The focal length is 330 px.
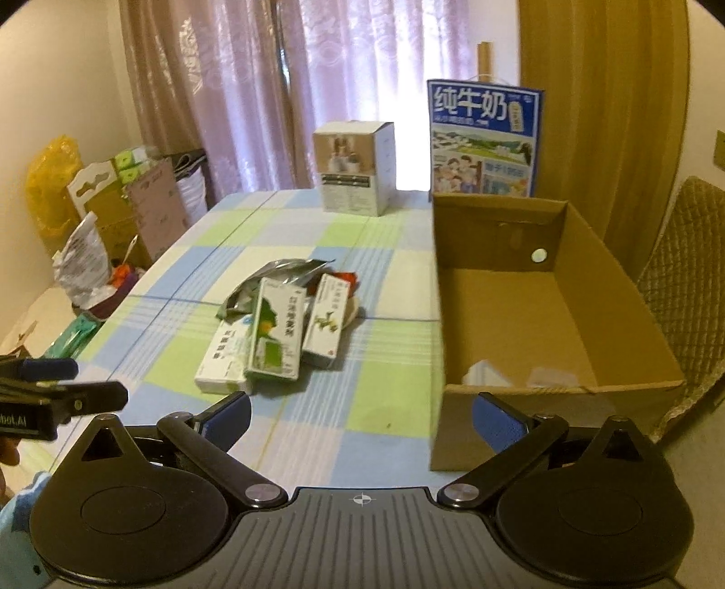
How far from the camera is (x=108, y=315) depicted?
900 mm

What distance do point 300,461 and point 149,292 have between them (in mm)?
446

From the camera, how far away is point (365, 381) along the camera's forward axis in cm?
36.7

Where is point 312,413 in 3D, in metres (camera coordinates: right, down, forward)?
(-0.051, 0.103, 0.339)

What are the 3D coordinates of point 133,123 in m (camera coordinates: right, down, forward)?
(-1.325, -1.110, 1.405)

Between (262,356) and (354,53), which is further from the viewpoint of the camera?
(354,53)

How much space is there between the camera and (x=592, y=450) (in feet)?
0.20

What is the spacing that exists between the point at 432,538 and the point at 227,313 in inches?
17.24

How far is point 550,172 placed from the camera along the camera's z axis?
0.65 metres

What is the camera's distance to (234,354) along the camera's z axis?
378 mm

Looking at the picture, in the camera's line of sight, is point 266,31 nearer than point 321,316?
No

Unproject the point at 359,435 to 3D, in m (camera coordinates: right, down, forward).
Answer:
(-0.002, 0.118, 0.316)

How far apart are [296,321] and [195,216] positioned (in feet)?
4.70

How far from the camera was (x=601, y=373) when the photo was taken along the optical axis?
314 millimetres

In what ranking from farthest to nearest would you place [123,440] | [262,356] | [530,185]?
[530,185] > [262,356] > [123,440]

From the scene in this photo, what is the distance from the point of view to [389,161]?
2.115 feet

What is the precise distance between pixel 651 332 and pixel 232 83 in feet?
5.70

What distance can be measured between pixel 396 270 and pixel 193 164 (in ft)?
4.51

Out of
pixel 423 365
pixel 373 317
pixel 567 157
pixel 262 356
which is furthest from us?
pixel 567 157

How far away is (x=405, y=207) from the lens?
0.68 meters

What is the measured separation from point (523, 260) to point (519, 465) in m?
0.48

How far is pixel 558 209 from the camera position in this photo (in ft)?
1.33

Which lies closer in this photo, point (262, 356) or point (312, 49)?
point (262, 356)
